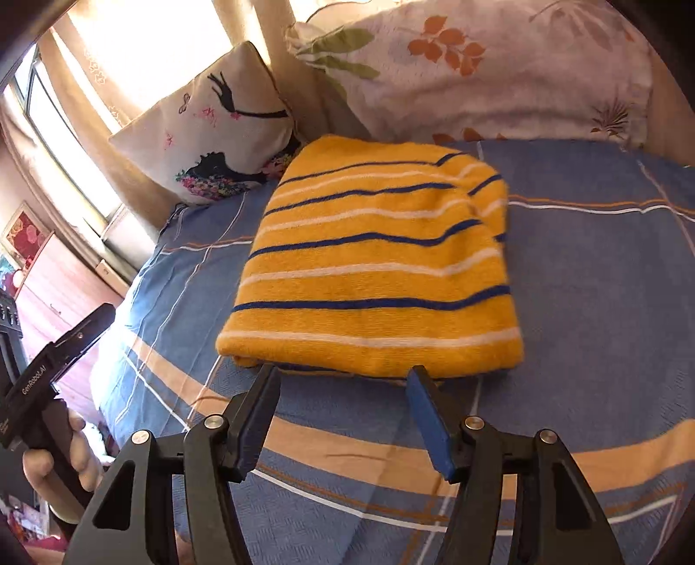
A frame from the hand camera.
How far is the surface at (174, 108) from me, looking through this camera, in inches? Its depth is about 10.2 inches.
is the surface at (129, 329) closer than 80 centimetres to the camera Yes
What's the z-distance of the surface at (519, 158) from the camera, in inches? Somewhere near 8.3 inches.
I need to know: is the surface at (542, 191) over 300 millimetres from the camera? No
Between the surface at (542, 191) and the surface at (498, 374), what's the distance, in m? Estimated: 0.176 metres.
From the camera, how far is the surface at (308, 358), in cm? It's roughly 13.8 centimetres from the lens.
